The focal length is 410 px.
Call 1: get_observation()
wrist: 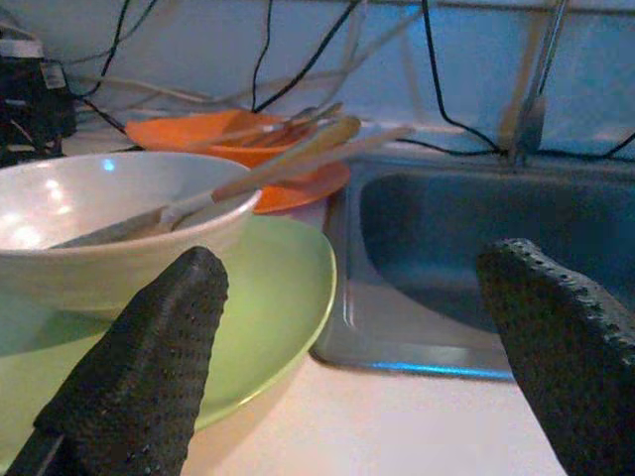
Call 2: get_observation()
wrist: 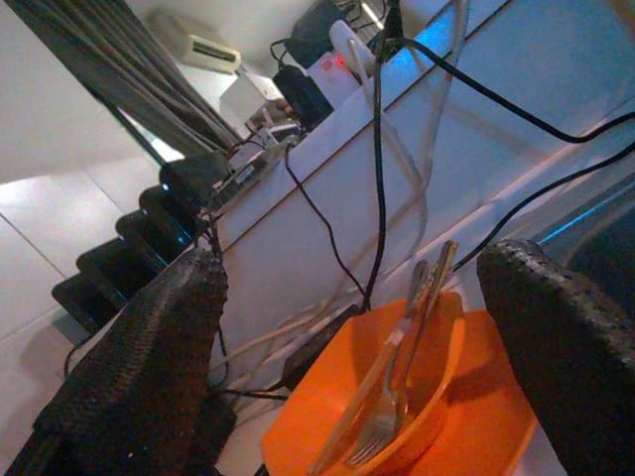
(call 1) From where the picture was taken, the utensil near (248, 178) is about 0.23 m away.
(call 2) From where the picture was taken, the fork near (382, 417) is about 0.29 m away.
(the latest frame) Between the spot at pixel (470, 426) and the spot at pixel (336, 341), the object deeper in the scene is the spot at pixel (336, 341).
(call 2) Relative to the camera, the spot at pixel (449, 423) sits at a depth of 0.28 m.
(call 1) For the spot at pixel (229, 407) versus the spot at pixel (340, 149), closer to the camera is the spot at pixel (229, 407).
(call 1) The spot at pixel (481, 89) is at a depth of 0.55 m.
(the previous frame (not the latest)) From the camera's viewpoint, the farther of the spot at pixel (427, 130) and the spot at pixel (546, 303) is the spot at pixel (427, 130).
